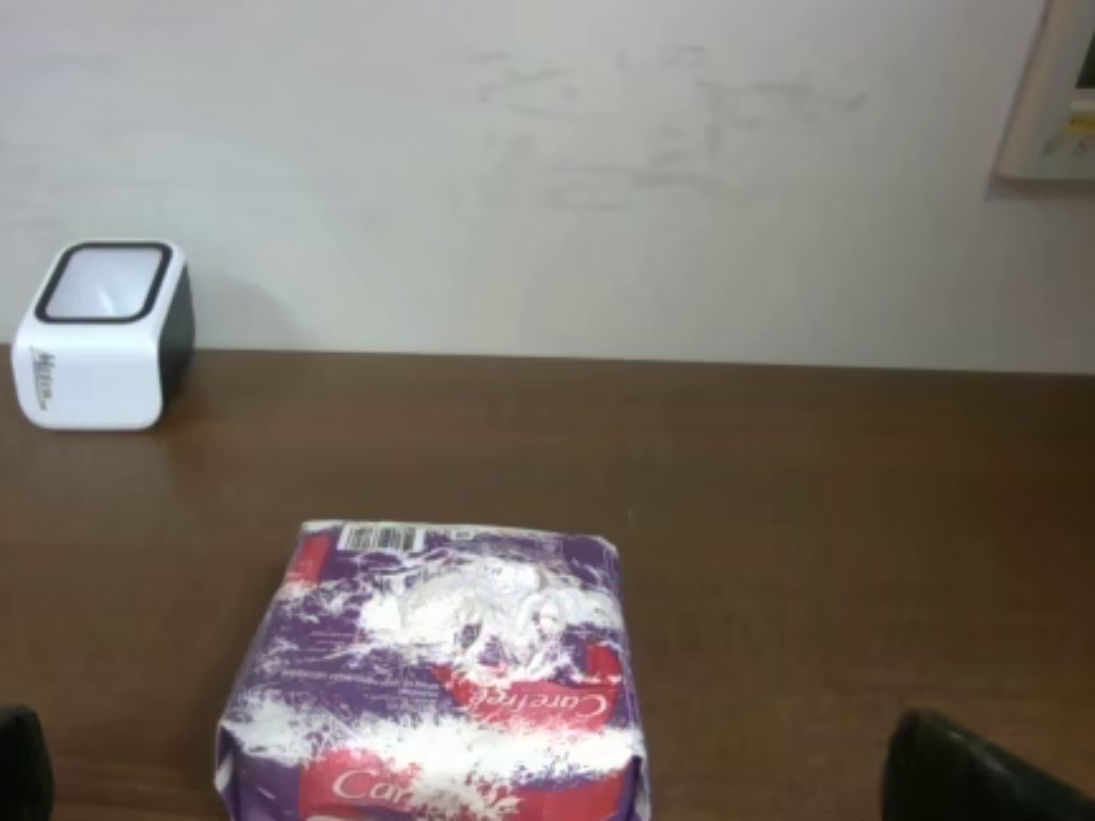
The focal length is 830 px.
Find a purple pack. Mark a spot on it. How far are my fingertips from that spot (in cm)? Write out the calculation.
Where the fingertips would meet: pixel (452, 755), depth ≈ 9.5 cm
Purple pack: pixel (429, 738), depth ≈ 24.0 cm
Ahead = object depth - fingertip depth = 24.0 - 9.5 = 14.5 cm
Right of the fingertips ≈ -0.7 cm
Down from the fingertips ≈ 4.9 cm
Total distance = √(ahead² + right² + down²) = √(14.5² + (-0.7)² + 4.9²) = 15.3 cm
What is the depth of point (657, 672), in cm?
34.3
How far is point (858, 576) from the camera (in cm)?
40.0
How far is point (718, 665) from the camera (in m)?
0.347
